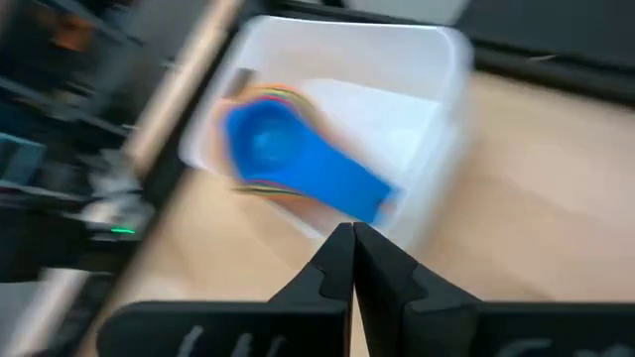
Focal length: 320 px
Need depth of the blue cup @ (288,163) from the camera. 209 mm
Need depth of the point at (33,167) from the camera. 1937 mm
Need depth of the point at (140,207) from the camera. 397 mm
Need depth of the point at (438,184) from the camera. 222 mm
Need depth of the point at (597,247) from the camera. 166 mm
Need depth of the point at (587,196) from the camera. 174 mm
